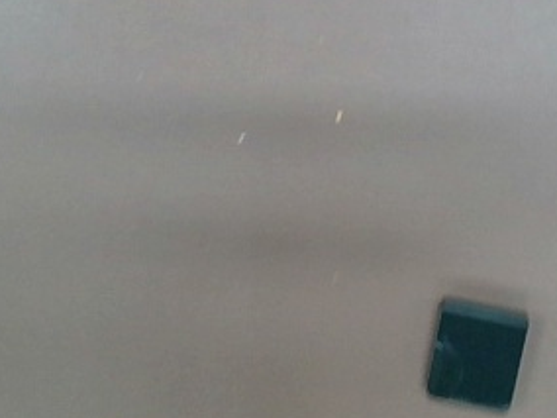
> Compared to the point at (542, 85), how much farther from the lens is the point at (6, 48)? Roughly is fine.
11 centimeters
> What's the z-distance of the point at (38, 91) from the camera? Roughly is fine.
67 centimeters
> Between the point at (6, 48) and the point at (542, 85), what's the distance? Roughly is fine.
44 centimeters
